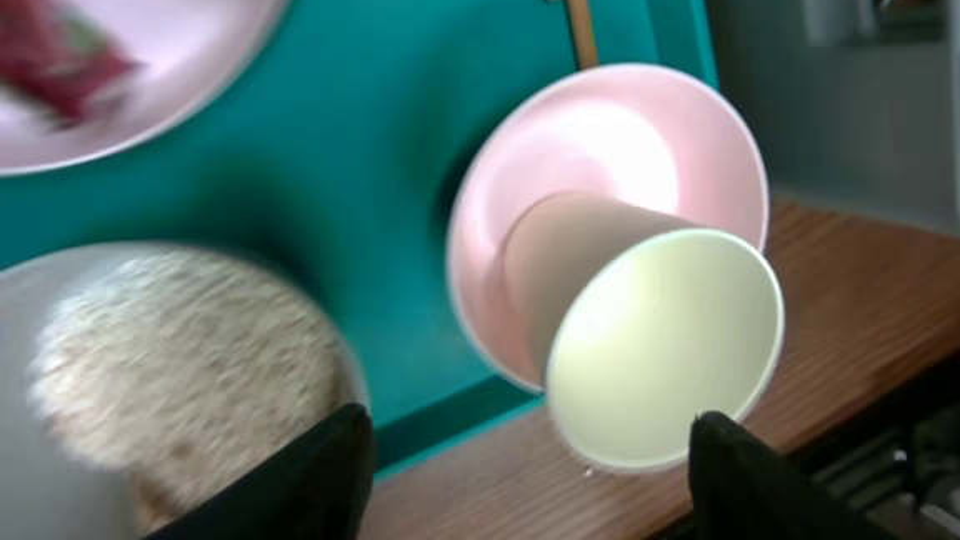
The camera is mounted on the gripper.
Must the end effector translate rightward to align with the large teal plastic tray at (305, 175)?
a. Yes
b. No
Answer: b.
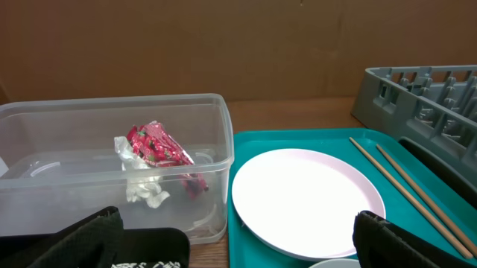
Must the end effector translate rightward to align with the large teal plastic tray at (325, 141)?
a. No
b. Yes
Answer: b.
